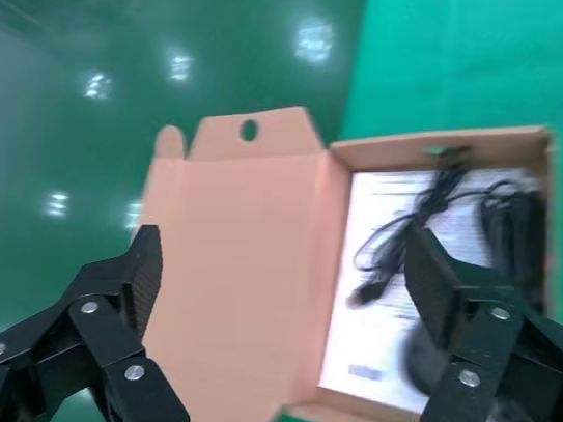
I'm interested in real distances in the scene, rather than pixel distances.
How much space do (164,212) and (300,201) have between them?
18.4cm

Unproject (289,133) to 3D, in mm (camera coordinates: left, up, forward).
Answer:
(-8, 80, 468)

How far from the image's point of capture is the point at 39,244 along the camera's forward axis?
0.742m

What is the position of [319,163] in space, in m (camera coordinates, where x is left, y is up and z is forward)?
(-0.036, 0.045, 0.435)

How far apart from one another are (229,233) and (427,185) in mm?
200

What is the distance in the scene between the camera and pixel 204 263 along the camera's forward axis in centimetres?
47.4

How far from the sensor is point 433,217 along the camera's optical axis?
0.396 m

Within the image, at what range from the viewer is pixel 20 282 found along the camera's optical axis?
74.1 centimetres

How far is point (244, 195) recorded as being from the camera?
47.3 cm

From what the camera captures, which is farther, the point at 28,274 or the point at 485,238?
the point at 28,274

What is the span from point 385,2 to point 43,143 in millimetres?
679

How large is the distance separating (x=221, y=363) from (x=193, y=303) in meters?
0.072

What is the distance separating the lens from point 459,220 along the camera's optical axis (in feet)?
1.262

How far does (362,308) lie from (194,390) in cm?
18.1

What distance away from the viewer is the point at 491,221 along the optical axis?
369mm

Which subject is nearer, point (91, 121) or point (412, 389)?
point (412, 389)

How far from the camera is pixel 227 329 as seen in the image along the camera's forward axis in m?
0.434

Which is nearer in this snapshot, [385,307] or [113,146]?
[385,307]

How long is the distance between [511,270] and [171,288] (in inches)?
13.02

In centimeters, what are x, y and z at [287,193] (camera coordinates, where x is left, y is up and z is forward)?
(-0.5, 1.7, 44.2)

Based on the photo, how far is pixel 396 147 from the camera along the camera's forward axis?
39.9 cm
